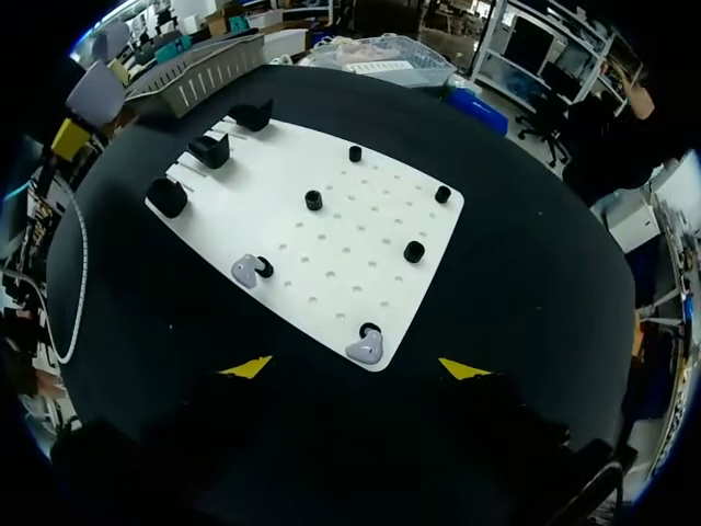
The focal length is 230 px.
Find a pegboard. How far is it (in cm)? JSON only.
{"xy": [338, 218], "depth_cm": 16.4}
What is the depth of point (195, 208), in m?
0.166
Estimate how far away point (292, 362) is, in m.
0.139
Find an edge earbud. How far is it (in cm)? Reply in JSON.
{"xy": [366, 350], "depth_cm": 10.5}
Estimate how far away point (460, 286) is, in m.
0.159
